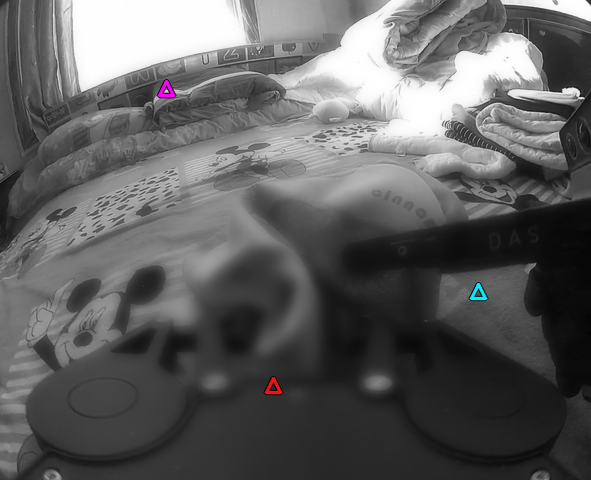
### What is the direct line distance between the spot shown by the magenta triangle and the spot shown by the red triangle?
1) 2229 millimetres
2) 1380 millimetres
2

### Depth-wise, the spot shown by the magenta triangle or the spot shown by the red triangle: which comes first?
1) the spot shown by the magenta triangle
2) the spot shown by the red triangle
2

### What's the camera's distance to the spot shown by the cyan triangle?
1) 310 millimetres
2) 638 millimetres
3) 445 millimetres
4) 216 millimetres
4

